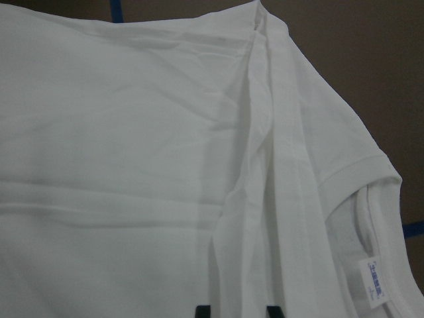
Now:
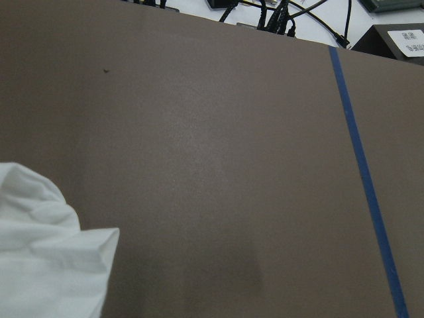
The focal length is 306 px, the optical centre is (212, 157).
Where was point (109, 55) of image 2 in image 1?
out of view
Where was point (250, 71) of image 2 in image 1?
out of view
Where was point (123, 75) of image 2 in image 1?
out of view
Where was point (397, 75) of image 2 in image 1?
out of view
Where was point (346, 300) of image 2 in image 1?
out of view
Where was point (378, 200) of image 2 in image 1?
out of view
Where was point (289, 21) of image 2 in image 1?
out of view
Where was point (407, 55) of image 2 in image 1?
out of view
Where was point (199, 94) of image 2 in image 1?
out of view
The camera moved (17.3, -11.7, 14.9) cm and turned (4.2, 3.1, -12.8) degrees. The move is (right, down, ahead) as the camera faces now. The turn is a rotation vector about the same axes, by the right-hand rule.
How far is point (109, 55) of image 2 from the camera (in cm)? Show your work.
In image 1: out of view, so can't triangulate
Depth ≈ 23.9 cm
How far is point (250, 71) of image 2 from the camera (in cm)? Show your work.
In image 1: out of view, so can't triangulate
Depth ≈ 27.6 cm
